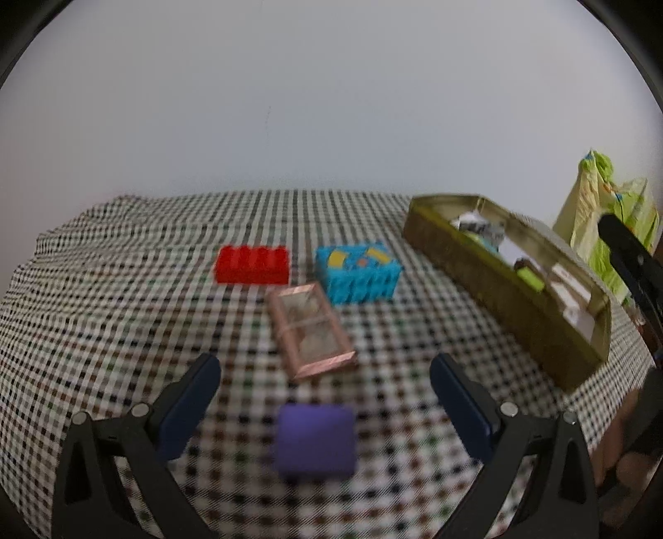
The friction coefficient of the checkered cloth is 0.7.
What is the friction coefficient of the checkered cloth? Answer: The checkered cloth has a friction coefficient of 0.7.
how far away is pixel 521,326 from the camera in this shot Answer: ~17.6 cm
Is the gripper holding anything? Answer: No, its fingers are open and it isn't holding anything.
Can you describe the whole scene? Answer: A checkered cloth covers a surface in front of a plain pale wall. On it are a red block, a bright blue block, a purple block and a copper-coloured rectangular item, with an open gold box of small items to the right. Two dark gripper fingers reach in from the bottom, and a green and yellow bag or wrapper sits at the far right.
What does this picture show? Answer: A gripper is open above a checkered cloth with a few colourful blocks, a copper-coloured rectangular item and a gold box of small things on it.
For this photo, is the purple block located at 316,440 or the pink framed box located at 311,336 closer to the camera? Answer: the purple block
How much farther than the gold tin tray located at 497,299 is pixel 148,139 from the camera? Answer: ~8.7 cm
